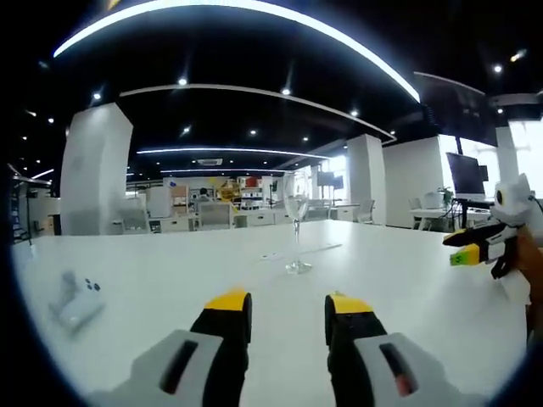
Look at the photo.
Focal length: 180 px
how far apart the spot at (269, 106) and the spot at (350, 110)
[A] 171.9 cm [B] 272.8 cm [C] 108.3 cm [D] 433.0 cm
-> A
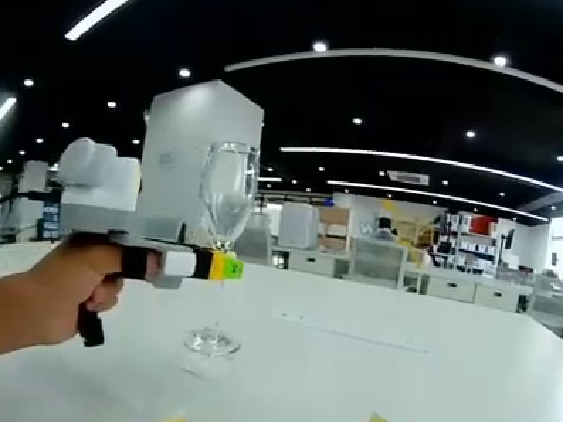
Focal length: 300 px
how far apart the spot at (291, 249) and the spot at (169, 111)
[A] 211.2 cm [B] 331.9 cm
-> A
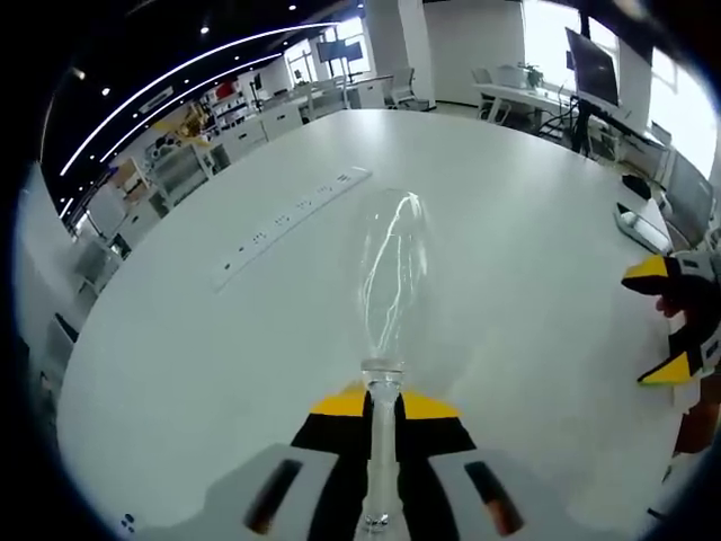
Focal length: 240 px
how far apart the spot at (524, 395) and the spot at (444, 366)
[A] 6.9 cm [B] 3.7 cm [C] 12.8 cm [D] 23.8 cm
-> A
